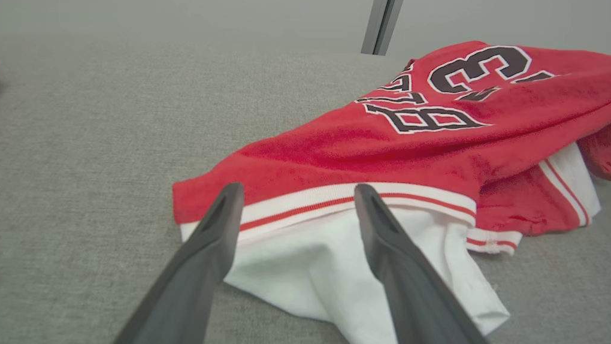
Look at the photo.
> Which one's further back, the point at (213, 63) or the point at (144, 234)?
The point at (213, 63)
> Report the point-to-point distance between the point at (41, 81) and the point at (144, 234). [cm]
20.6 cm
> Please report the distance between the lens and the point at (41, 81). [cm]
24.8 cm
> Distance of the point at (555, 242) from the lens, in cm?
18.5 cm
